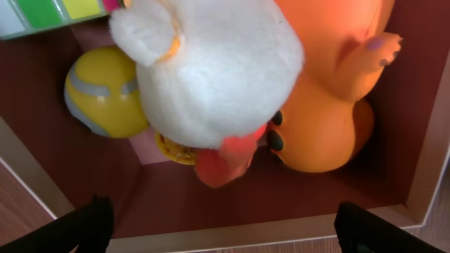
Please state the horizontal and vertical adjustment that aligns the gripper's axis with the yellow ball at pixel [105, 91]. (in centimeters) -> Shift 6.3 centimeters to the left and 3.6 centimeters up.
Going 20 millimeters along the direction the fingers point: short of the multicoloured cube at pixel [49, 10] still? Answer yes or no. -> Yes.
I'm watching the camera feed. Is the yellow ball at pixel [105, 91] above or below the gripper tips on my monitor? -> The yellow ball at pixel [105, 91] appears above the gripper tips in the photo.
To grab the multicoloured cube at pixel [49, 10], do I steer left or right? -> Left!
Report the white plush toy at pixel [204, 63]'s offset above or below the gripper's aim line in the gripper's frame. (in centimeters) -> Move the gripper 5.7 centimeters up.
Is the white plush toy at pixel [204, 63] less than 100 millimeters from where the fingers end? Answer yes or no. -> Yes.
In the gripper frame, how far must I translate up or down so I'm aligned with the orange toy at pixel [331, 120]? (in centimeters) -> The up/down move of the end effector in its own frame that lines it up with the orange toy at pixel [331, 120] is 2.4 centimeters up.
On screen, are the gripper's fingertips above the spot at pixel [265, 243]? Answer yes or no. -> Yes.
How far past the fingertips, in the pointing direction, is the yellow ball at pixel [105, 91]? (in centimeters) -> Something like 4.5 centimeters.
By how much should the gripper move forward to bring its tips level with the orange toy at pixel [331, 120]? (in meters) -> Close to 0.035 meters.
